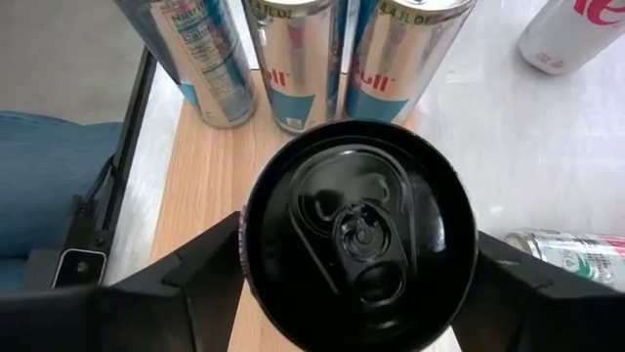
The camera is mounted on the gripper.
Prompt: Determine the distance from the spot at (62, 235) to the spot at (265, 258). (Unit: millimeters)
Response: distance from the spot at (62, 235) to the spot at (265, 258) is roughly 237 mm

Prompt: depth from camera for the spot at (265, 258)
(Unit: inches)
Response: The estimated depth of the spot at (265, 258) from the camera is 3 in.

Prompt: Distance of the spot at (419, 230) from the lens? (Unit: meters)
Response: In this image, the depth of the spot at (419, 230) is roughly 0.09 m.

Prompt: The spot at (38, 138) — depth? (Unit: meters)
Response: The camera is separated from the spot at (38, 138) by 0.41 m.

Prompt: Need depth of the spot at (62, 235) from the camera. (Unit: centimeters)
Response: The spot at (62, 235) sits 24 cm from the camera.

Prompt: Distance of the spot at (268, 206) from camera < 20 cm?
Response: Yes

